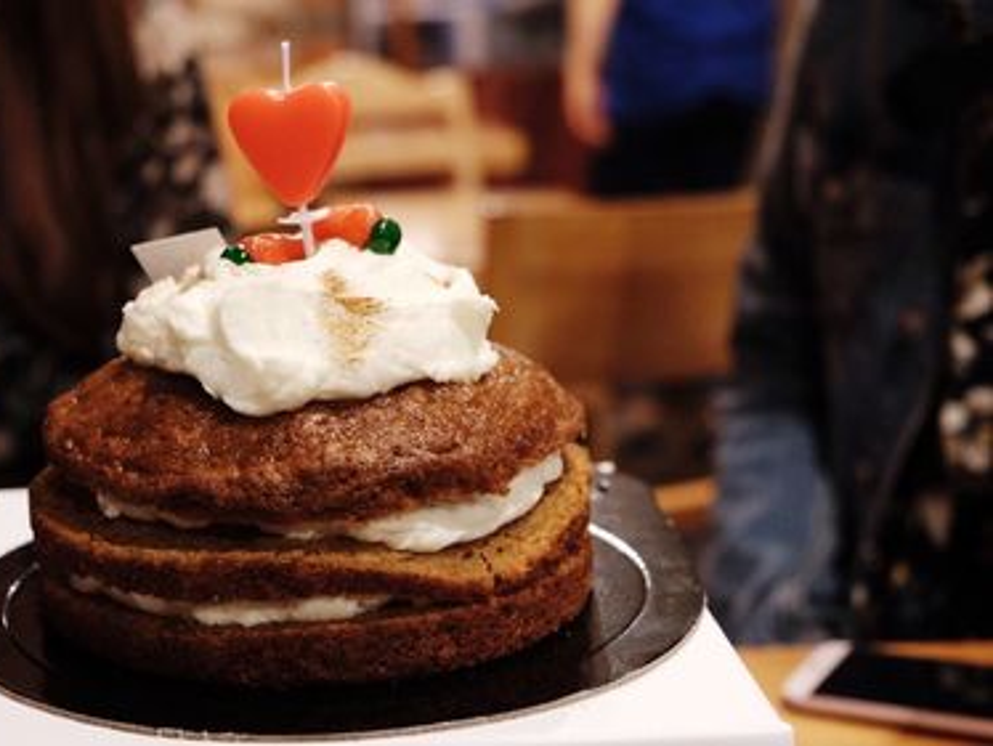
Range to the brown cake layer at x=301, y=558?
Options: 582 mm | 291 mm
582 mm
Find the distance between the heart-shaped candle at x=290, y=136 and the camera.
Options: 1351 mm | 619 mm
619 mm
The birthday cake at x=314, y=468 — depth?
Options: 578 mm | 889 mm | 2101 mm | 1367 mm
578 mm
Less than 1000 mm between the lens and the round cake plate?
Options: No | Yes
Yes
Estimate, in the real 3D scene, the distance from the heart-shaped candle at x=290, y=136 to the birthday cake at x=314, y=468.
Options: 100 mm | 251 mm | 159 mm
100 mm
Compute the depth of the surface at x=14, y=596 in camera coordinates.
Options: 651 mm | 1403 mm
651 mm
